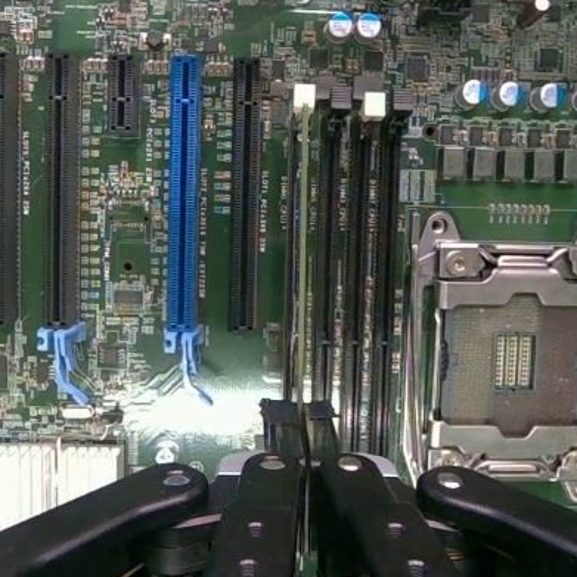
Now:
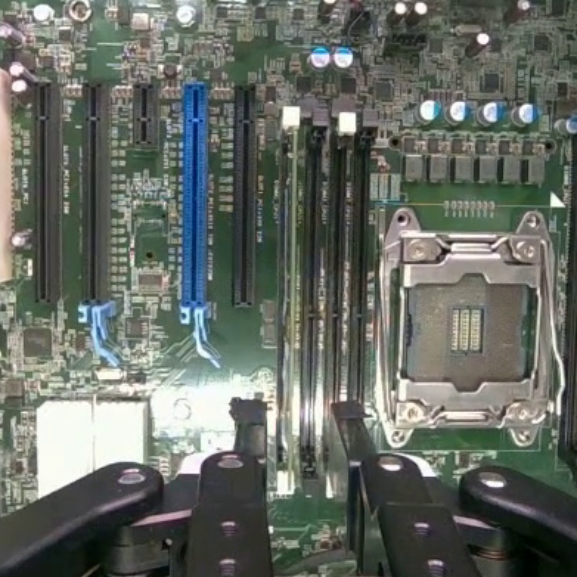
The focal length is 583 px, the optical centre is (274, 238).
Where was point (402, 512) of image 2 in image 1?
on the gripper
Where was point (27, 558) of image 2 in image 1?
on the gripper
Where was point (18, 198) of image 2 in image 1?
out of view
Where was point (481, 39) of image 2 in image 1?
[540, 4]
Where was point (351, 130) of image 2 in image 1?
[379, 114]
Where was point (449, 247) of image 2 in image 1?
[495, 260]
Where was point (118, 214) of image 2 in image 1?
[90, 216]
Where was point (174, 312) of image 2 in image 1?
[158, 336]
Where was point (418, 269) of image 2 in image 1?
[457, 287]
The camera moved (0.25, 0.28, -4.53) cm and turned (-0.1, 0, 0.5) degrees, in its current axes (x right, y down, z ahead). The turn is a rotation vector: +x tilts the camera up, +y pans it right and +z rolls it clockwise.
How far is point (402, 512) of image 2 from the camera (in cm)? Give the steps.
In image 1: it moves with the camera, so can't triangulate
Depth by eye ≈ 9.0 cm
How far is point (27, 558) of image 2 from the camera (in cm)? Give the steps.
In image 1: it moves with the camera, so can't triangulate
Depth by eye ≈ 7.7 cm
